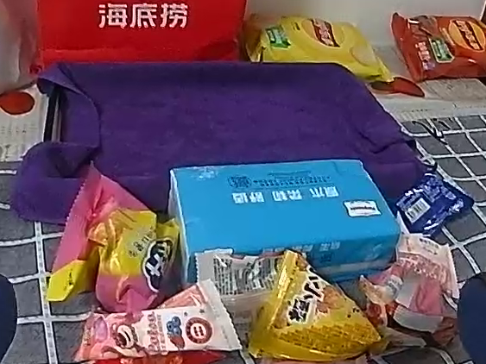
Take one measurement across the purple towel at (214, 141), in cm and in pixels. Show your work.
Real span ≈ 33.7 cm
Edges: (41, 143), (409, 140)
Span in the image = √((409 − 41)² + (143 − 140)²) = 368 px
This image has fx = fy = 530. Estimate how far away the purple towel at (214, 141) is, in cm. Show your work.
Depth = focal length × real span ÷ span in the image = 530 × 33.7 ÷ 368 = 48.5 cm
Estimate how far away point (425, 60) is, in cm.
70.0
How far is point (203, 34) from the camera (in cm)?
57.9
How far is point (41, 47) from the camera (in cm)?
54.5
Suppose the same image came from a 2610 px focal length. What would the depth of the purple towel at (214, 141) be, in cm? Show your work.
Depth = focal length × real span ÷ span in the image = 2610 × 33.7 ÷ 368 = 239.0 cm
